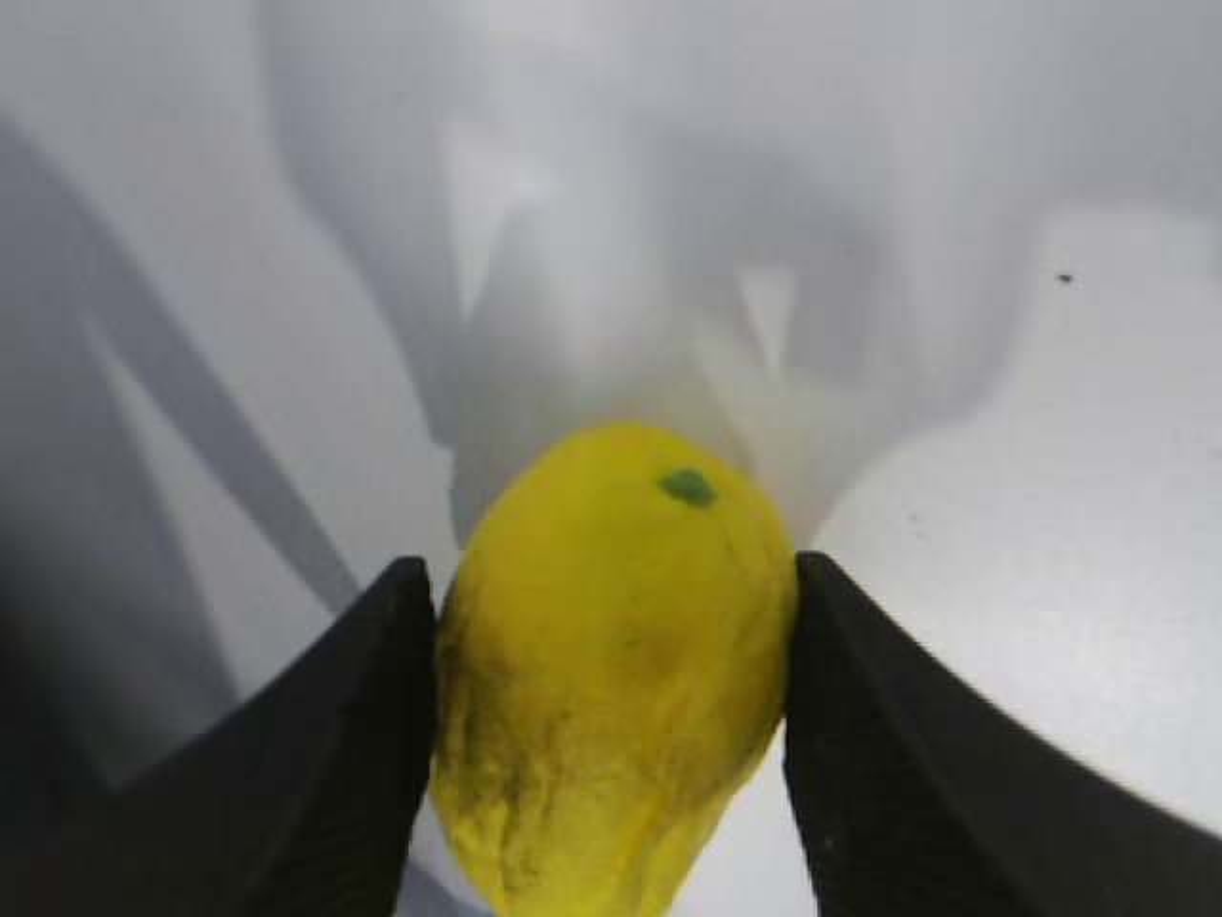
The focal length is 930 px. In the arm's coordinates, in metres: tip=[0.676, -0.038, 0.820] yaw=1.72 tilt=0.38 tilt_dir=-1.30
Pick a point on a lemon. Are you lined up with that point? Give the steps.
Lemon: at (611, 652)
Spot straight below the gripper: (605, 620)
Offset right in the picture ~ 0.005 m
Offset up in the picture ~ 0.007 m (as if seen from straight overhead; perspective puts the point's pixel below the landing spot)
Picture right, in the arm's axes = (cos(yaw), sin(yaw)) = (cos(1.72), sin(1.72)) = (-0.149, 0.989)
Picture up, in the arm's axes = (-sin(yaw), cos(yaw)) = (-0.989, -0.149)
Move = offset right * picture right + offset up * picture up = 0.005 * (-0.149, 0.989) + 0.007 * (-0.989, -0.149) = (-0.008, 0.004) m
New position = tip + move = (0.676, -0.038) + (-0.008, 0.004) = (0.668, -0.034) m
Distance to move = sqrt((-0.008)**2 + 0.004**2) = 0.009 m
Lined up (within 0.02 m)? 0.009 < 0.02, so yes
